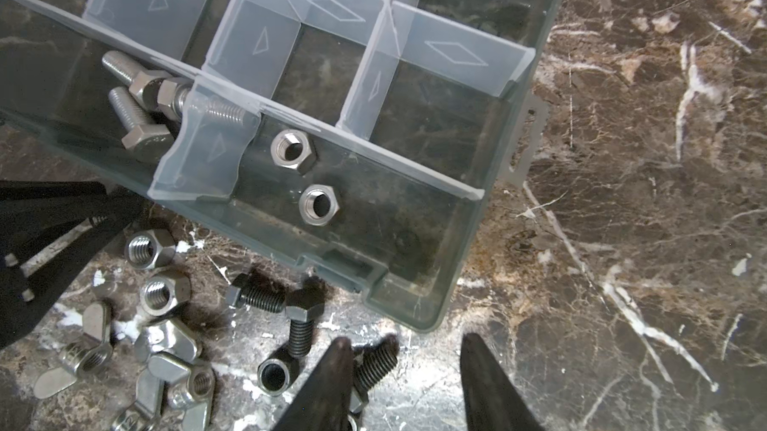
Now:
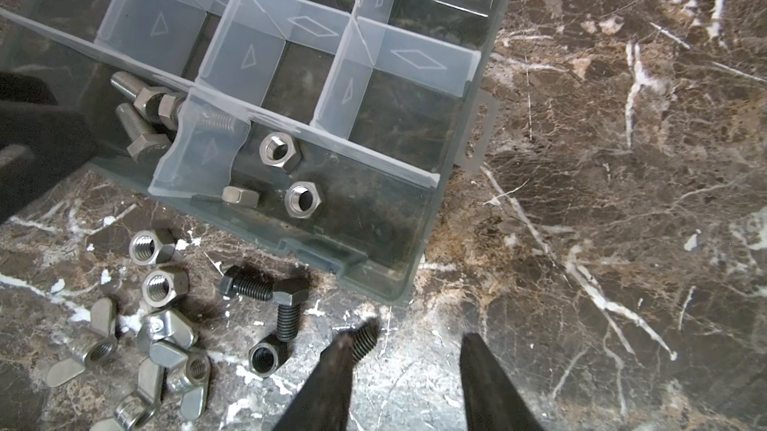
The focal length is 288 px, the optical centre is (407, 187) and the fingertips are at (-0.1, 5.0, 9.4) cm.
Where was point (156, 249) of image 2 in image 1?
[155, 252]
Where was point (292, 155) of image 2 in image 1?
[308, 155]
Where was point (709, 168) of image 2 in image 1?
[765, 187]
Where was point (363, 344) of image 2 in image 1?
[383, 364]
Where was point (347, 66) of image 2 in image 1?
[377, 58]
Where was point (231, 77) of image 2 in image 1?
[241, 65]
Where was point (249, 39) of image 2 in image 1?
[262, 21]
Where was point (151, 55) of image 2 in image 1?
[148, 34]
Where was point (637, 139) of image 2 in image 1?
[687, 152]
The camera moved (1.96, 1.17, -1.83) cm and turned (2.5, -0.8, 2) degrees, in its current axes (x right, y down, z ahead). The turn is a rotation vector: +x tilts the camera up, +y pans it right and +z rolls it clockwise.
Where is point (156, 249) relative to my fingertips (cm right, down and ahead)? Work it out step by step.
Match in image 1: (155, 252)
Lens distortion: small
With the camera's turn undone = (155, 252) rotated by (-2.5, 0.8, -2) degrees = (162, 273)
Disparity in y = 273 - 249 = 24 px
Pixels from centre = 273 - 187 = 86 px
Depth = (focal length * move down - pixels from centre * move ahead) / disparity = (288 * 1.17 - 86 * (-1.83)) / 24 = (336.96 - (-157.38)) / 24 = 494.34 / 24 = 20.6 cm
Right of the camera: about -18.1 cm
Down from the camera: about 4.2 cm
Offset = (right, down, depth) - fingertips = (-18.1, 4.2, 20.6) - (-0.1, 5.0, 9.4) = (-18.0, -0.8, 11.2) cm
Would closing now pinch that exact spot? no
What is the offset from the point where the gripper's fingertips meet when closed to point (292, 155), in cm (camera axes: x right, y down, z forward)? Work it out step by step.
Match in image 1: (308, 155)
Lens distortion: small
With the camera's turn undone = (308, 155) rotated by (-2.5, 0.8, -2) degrees = (312, 171)
Disparity in x = 312 - 292 = 20 px
Pixels from centre = 312 - 407 = -95 px
Depth = (focal length * move right - pixels from centre * move ahead) / disparity = (288 * 1.96 - (-95) * (-1.83)) / 20 = (564.48 - 173.85) / 20 = 390.63 / 20 = 19.5 cm
Right of the camera = (x - centre x) * depth / focal length = (292 - 407) * 19.5 / 288 = -7.8 cm
Down from the camera = (y - centre y) * depth / focal length = (155 - 187) * 19.5 / 288 = -2.2 cm
Offset = (right, down, depth) - fingertips = (-7.8, -2.2, 19.5) - (-0.1, 5.0, 9.4) = (-7.7, -7.2, 10.1) cm
Would closing now pinch that exact spot? no
